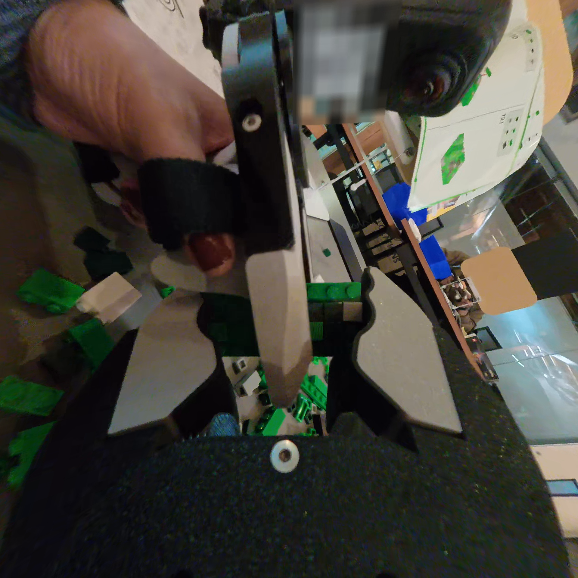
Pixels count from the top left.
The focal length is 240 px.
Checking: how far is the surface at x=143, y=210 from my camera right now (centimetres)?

about 7.4cm

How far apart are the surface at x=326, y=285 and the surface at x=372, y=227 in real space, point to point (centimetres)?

about 251.9cm

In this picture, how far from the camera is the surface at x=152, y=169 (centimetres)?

about 6.7cm

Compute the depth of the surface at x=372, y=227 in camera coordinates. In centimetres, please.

about 240.9cm

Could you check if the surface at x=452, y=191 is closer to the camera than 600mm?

yes

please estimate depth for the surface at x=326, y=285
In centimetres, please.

about 10.4cm

